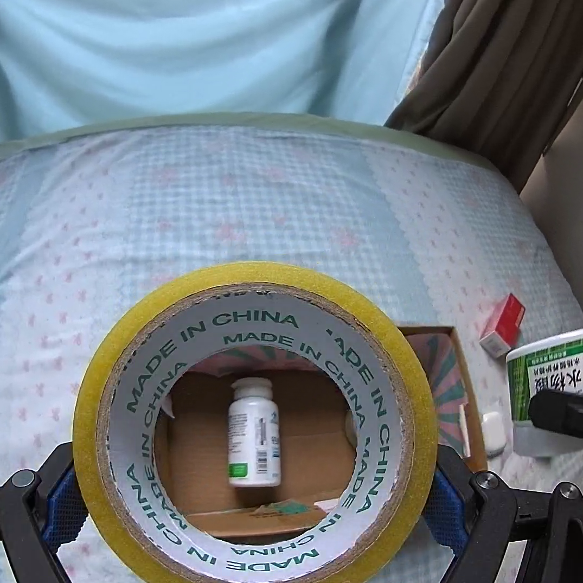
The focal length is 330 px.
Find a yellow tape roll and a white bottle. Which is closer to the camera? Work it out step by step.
Yellow tape roll: pixel (209, 307), depth ~ 9.3 cm
White bottle: pixel (255, 435), depth ~ 29.2 cm
Compare the depths: 9.3 < 29.2
Closer to the camera: yellow tape roll
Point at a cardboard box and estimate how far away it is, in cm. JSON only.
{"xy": [318, 456], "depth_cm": 33.2}
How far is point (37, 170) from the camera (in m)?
0.474
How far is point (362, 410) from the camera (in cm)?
10.1
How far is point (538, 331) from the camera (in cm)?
45.0
